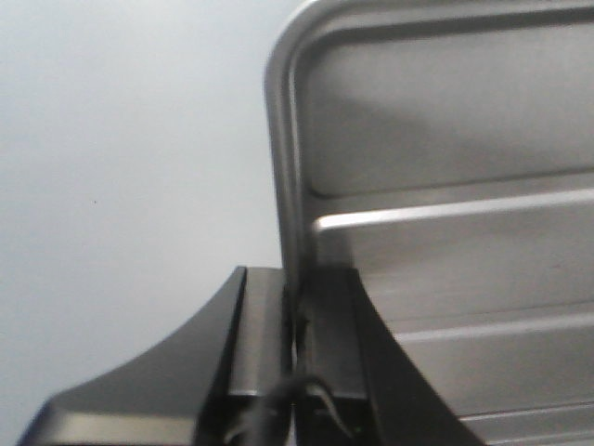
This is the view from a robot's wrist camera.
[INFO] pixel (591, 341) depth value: 6 in
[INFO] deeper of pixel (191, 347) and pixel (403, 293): Pixel (403, 293)
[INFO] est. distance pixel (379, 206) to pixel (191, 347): 2 in
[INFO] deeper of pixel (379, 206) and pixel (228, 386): Pixel (379, 206)
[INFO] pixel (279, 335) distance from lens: 4 in
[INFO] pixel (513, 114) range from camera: 4 in
